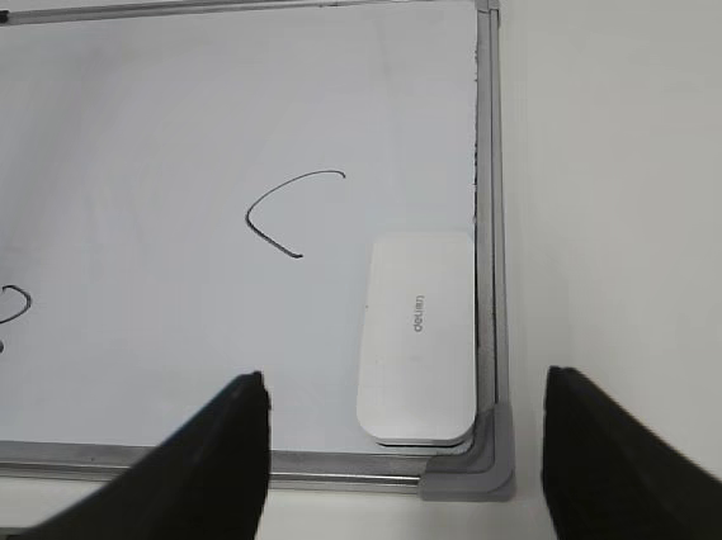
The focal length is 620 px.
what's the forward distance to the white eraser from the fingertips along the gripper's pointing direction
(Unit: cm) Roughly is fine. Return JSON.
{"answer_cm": 21}
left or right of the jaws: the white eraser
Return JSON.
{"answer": "right"}
